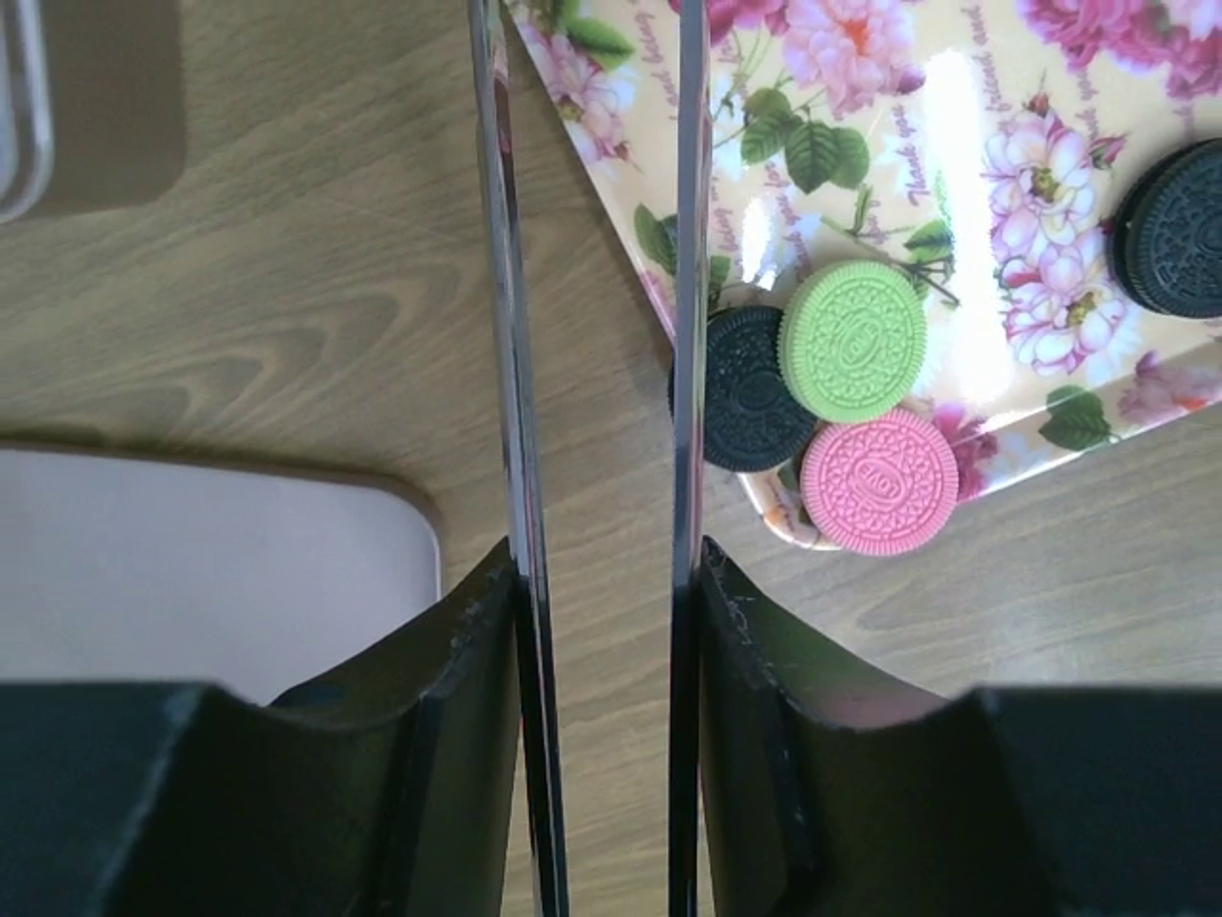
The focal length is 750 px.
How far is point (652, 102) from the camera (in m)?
0.196
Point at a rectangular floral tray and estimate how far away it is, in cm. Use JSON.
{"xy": [955, 115], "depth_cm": 19.3}
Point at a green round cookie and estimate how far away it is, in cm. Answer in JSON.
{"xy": [854, 341], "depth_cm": 20.2}
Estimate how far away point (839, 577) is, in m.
0.256
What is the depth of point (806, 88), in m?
0.192
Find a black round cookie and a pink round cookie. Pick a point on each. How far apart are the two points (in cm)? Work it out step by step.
Black round cookie: at (749, 388), depth ≈ 20.2 cm
Pink round cookie: at (879, 480), depth ≈ 22.0 cm
Gap in the image plane ≈ 4.9 cm
Depth gap = 22.0 - 20.2 = 1.8 cm
Distance = √(gap in the image plane² + depth gap²) = √(4.9² + 1.8²) = 5.2 cm
